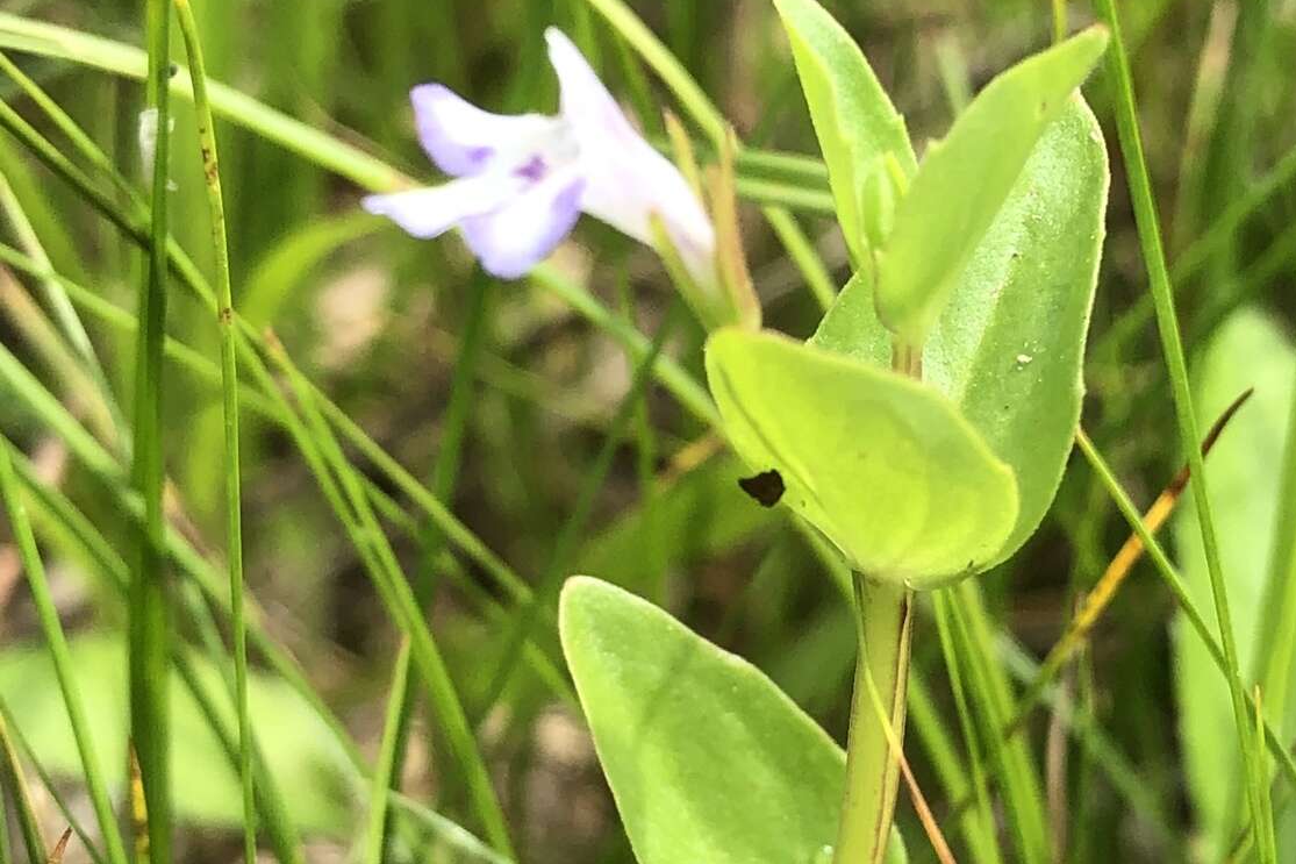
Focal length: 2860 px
The flowering plant has a depth from the camera of 11.0 cm.
Seen from the camera, the pale purple flower lies at a depth of 10.0 cm.
In this image, the depth of pixel (x=829, y=459) is roughly 9.2 cm.
Seen from the camera, pixel (x=962, y=527) lies at a depth of 9.3 cm.
